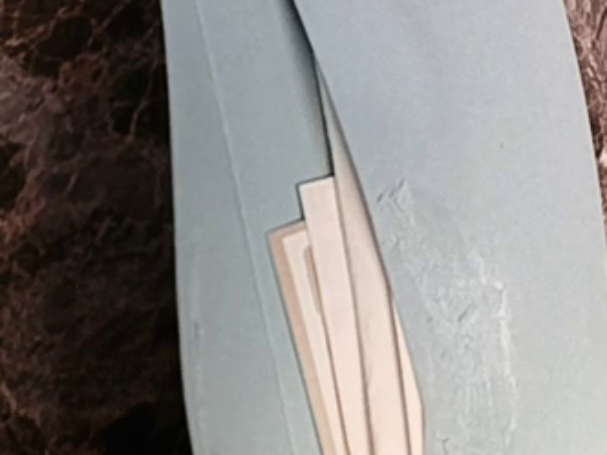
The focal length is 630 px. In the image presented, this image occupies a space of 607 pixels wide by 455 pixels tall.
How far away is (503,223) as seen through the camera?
0.482ft

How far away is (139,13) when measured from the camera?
0.340ft

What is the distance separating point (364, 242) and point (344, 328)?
0.017 m

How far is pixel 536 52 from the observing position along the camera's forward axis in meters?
0.156

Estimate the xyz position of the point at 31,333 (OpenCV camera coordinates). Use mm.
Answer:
(-44, 18, 96)

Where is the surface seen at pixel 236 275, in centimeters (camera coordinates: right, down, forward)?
(-1.2, 0.8, 11.0)

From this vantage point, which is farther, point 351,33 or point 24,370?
point 351,33

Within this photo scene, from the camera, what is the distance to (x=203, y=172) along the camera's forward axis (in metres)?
0.107

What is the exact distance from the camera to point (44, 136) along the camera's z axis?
0.316 ft

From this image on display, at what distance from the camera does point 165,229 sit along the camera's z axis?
107 mm

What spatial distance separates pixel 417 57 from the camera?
0.131m

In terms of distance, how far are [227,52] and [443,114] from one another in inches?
2.06

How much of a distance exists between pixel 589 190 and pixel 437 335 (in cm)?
7.2

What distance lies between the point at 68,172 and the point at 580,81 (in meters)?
0.143

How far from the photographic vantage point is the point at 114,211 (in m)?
0.103

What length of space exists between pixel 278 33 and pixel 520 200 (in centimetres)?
7.5

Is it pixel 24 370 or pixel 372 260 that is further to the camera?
pixel 372 260

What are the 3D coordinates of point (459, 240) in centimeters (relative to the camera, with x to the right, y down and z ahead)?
(3.5, 0.3, 13.8)

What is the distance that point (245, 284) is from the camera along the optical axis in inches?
4.36

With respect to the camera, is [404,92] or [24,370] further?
[404,92]

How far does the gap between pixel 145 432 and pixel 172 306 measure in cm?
2.4
